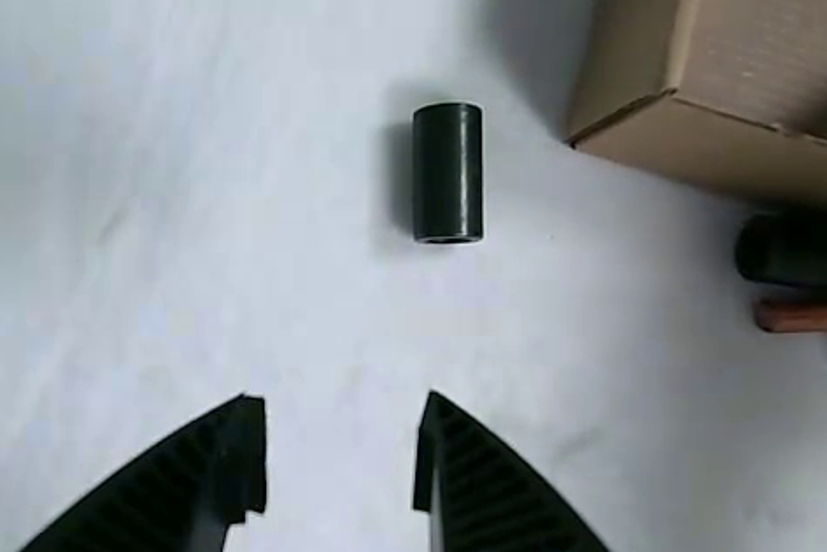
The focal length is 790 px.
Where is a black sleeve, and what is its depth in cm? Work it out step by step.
Pixel: (449, 176)
Edge pixels: (447, 104), (447, 242)
Size in the image = 242 - 104 = 138 px
True size ≈ 3.7 cm
Depth = focal length * true size / size in the image = 790 * 3.7 / 138 = 21.2 cm
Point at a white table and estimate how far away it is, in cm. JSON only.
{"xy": [9, 151], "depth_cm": 21.7}
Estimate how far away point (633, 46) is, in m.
0.200
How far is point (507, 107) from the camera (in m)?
0.235
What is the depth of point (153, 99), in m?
0.223
